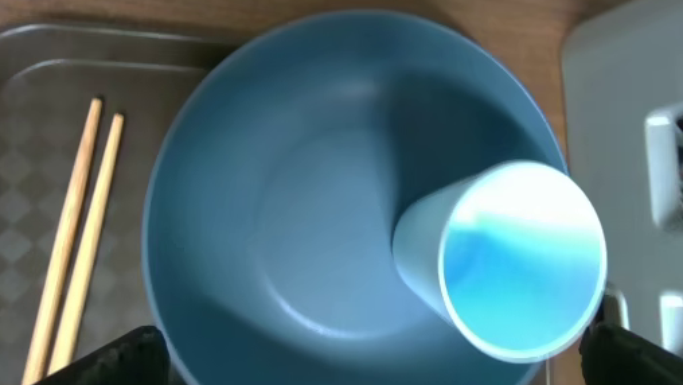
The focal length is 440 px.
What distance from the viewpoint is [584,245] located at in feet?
0.59

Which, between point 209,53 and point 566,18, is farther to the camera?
point 566,18

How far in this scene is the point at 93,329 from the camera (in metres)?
0.21

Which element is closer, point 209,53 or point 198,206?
point 198,206

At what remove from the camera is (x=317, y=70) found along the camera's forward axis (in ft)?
0.72

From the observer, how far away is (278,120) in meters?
0.23

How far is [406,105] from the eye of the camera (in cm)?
24.3

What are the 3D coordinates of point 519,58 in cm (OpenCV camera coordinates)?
(11.5, -8.6, 27.3)

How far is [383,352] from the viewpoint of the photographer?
23.8cm

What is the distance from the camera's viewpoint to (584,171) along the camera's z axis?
26.4cm

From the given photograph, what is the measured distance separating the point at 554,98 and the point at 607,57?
4.1 cm

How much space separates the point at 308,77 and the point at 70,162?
0.388ft

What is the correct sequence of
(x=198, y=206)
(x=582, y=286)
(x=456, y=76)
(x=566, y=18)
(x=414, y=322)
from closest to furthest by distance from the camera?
(x=582, y=286)
(x=198, y=206)
(x=456, y=76)
(x=414, y=322)
(x=566, y=18)

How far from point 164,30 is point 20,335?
15.7 centimetres

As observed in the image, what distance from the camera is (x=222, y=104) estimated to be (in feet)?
0.64

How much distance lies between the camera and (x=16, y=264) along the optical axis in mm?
206

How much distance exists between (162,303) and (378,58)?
0.15 m

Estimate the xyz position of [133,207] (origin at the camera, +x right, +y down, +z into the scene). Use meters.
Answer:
(-0.099, 0.007, 0.218)

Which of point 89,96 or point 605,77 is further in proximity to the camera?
point 605,77

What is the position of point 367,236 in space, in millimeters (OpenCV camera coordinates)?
(15, 24, 242)

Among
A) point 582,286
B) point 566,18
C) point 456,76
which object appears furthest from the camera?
point 566,18

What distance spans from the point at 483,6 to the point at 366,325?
0.21 meters

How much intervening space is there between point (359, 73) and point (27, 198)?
0.547 feet
